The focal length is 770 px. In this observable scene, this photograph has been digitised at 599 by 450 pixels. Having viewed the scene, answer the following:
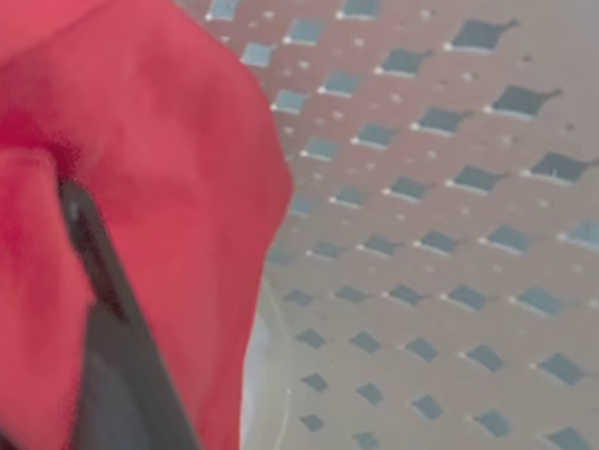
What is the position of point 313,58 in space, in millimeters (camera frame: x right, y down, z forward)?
(3, -32, 152)

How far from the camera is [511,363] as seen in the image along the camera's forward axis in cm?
16.1

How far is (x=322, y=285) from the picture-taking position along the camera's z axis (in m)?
0.19

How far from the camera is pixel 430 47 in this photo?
0.450ft

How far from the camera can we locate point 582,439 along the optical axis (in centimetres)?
15.2

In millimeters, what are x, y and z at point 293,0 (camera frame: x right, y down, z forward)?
(-1, -42, 145)

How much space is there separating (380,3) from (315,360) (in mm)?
95

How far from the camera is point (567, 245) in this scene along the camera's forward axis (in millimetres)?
144

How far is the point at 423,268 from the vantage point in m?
0.17

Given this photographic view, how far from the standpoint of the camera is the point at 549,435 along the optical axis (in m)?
0.16

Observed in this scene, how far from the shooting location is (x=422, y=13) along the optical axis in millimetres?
133

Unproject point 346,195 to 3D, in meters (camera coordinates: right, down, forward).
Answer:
(0.009, -0.006, 0.171)

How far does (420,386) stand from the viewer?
7.02 inches
